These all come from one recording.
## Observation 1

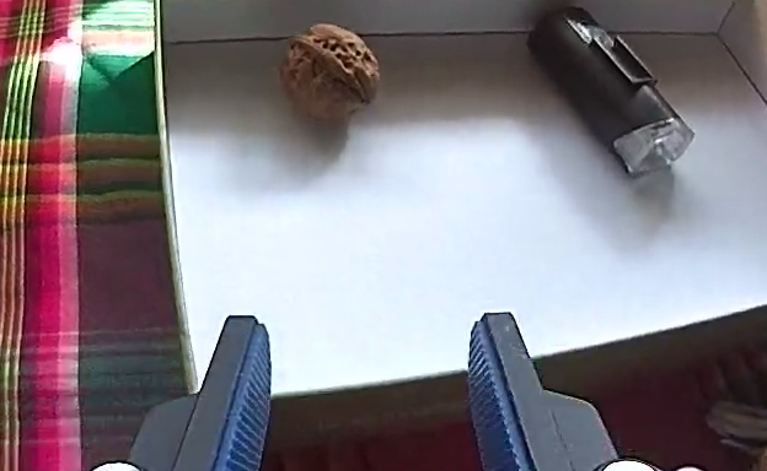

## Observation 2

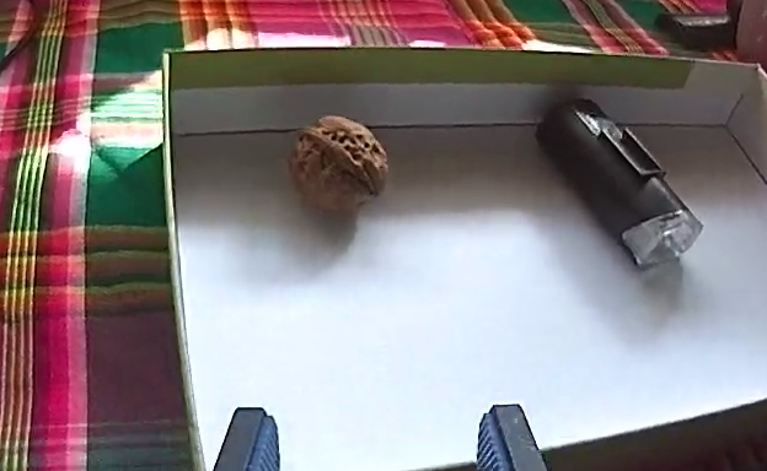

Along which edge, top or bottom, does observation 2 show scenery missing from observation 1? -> top
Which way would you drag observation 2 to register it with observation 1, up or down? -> up
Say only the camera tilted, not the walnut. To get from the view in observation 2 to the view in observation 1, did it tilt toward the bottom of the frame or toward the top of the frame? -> toward the bottom of the frame
